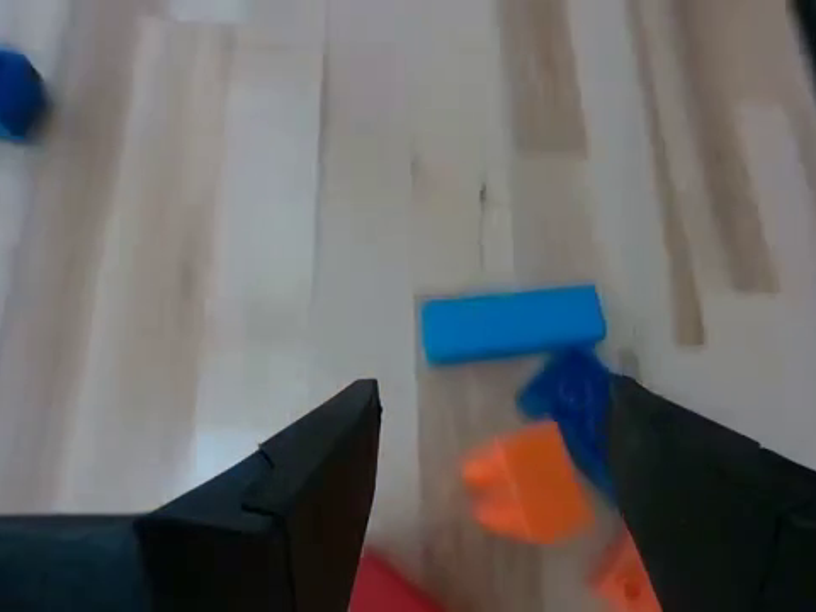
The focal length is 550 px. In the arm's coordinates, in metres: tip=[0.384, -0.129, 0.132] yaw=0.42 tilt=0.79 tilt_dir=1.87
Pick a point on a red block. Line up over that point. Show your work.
Red block: at (376, 585)
Where the gripper would land: (429, 484)
Gap right in the picture ≈ -0.020 m
Gap up in the picture ≈ -0.035 m
Picture right, in the arm's axes = (cos(yaw), sin(yaw)) = (cos(0.42), sin(0.42)) = (0.913, 0.408)
Picture up, in the arm's axes = (-sin(yaw), cos(yaw)) = (-0.408, 0.913)
Move = gap right × picture right + gap up × picture up = -0.020 × (0.913, 0.408) + (-0.035) × (-0.408, 0.913) = (-0.004, -0.040) m
Goal = tip + move = (0.384, -0.129) + (-0.004, -0.040) = (0.380, -0.169) m
Length of the move = √((-0.004)² + (-0.040)²) = 0.040 m
Lined up before the move (within 0.02 m)? 0.040 ≥ 0.02, so no
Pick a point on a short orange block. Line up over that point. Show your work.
Short orange block: at (531, 507)
Where the gripper would land: (429, 484)
Gap right in the picture ≈ 0.023 m
Gap up in the picture ≈ -0.014 m
Picture right, in the arm's axes = (cos(yaw), sin(yaw)) = (cos(0.42), sin(0.42)) = (0.913, 0.408)
Picture up, in the arm's axes = (-sin(yaw), cos(yaw)) = (-0.408, 0.913)
Move = gap right × picture right + gap up × picture up = 0.023 × (0.913, 0.408) + (-0.014) × (-0.408, 0.913) = (0.027, -0.003) m
Goal = tip + move = (0.384, -0.129) + (0.027, -0.003) = (0.411, -0.132) m
Length of the move = √(0.027² + (-0.003)²) = 0.027 m
Lined up before the move (within 0.02 m)? 0.027 ≥ 0.02, so no
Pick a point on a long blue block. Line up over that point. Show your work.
Long blue block: at (493, 325)
Where the gripper would land: (429, 484)
Gap right in the picture ≈ 0.025 m
Gap up in the picture ≈ 0.060 m
Picture right, in the arm's axes = (cos(yaw), sin(yaw)) = (cos(0.42), sin(0.42)) = (0.913, 0.408)
Picture up, in the arm's axes = (-sin(yaw), cos(yaw)) = (-0.408, 0.913)
Move = gap right × picture right + gap up × picture up = 0.025 × (0.913, 0.408) + 0.060 × (-0.408, 0.913) = (-0.002, 0.065) m
Goal = tip + move = (0.384, -0.129) + (-0.002, 0.065) = (0.382, -0.064) m
Length of the move = √((-0.002)² + 0.065²) = 0.065 m
Lined up before the move (within 0.02 m)? 0.065 ≥ 0.02, so no
